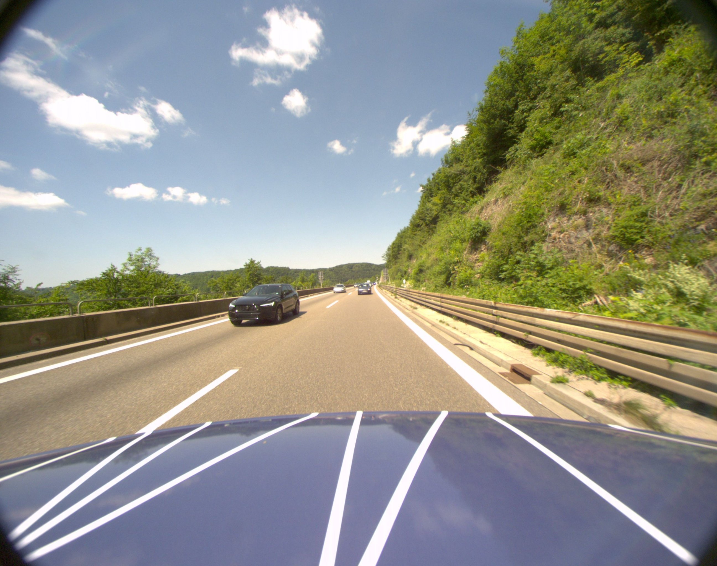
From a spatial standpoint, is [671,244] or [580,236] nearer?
[671,244]

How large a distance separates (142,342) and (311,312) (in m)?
7.93

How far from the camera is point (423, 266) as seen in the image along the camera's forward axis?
22444 millimetres

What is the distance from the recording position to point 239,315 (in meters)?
9.26

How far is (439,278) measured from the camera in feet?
51.6

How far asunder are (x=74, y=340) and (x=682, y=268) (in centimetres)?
1376

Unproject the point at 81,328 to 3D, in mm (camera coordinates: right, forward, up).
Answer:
(-7786, 7044, -1192)

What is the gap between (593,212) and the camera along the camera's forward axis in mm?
7135

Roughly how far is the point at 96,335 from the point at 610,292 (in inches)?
531

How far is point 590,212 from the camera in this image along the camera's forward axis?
23.5 ft

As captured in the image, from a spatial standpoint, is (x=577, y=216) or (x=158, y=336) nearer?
(x=577, y=216)

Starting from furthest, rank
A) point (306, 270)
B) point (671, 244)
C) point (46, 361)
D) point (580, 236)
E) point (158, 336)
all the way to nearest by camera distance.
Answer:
point (306, 270)
point (158, 336)
point (580, 236)
point (46, 361)
point (671, 244)

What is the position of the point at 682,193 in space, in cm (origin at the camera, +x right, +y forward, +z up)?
(699, 546, 200)

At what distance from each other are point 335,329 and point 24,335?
25.1 feet

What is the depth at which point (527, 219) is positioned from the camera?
888 cm

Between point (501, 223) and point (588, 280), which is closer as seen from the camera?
point (588, 280)

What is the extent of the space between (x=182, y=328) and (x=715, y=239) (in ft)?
48.5

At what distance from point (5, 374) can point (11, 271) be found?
8271 millimetres

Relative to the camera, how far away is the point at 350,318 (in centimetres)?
1173

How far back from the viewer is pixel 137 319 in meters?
8.80

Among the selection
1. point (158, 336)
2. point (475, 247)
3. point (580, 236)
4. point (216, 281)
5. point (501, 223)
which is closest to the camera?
point (580, 236)

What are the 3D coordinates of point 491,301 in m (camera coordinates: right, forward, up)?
(4.24, 8.14, -0.49)

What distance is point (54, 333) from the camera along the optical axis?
6455mm
